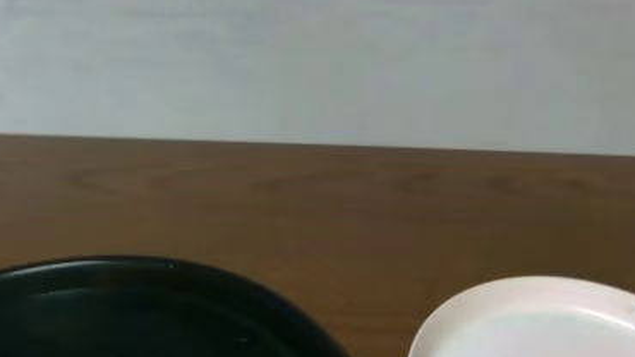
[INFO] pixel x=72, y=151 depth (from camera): 63.1 cm.
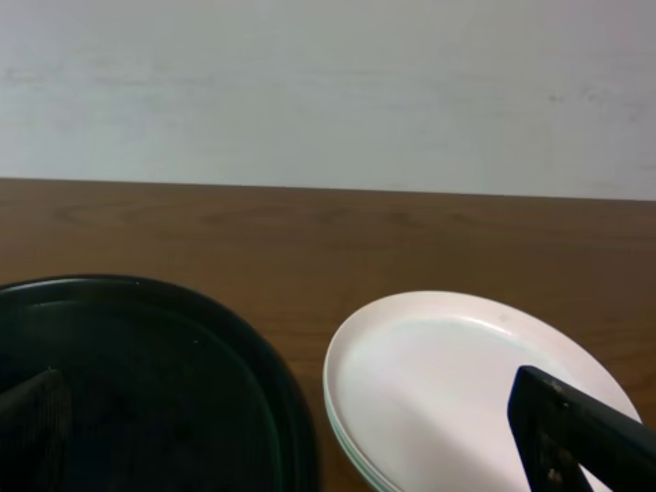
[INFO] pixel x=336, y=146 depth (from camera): 58.5 cm.
